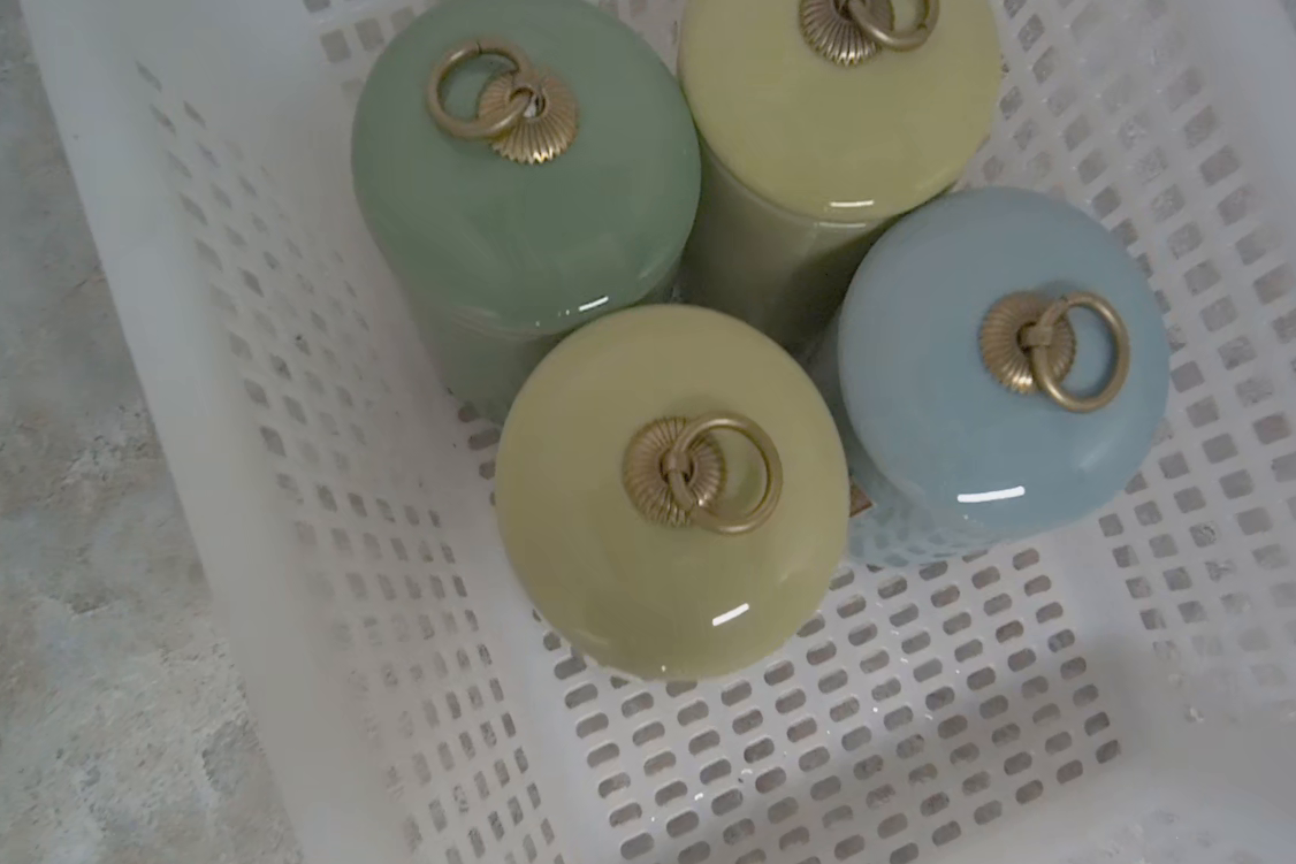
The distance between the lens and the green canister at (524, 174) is 16.9 cm.
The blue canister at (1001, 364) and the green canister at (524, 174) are 11.3 cm apart.
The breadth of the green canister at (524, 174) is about 7.5 cm.
